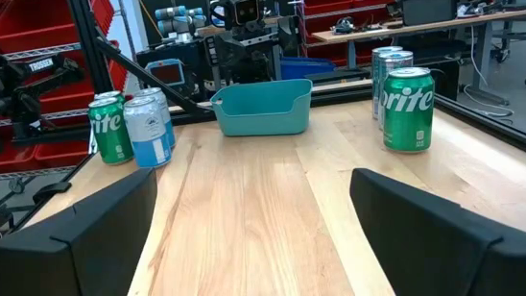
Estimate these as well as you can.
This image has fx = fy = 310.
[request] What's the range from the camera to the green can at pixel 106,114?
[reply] 56.2 cm
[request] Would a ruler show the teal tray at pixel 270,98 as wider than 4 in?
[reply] yes
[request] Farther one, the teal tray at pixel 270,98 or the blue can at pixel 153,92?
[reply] the teal tray
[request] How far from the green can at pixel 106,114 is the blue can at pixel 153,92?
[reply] 9.3 cm
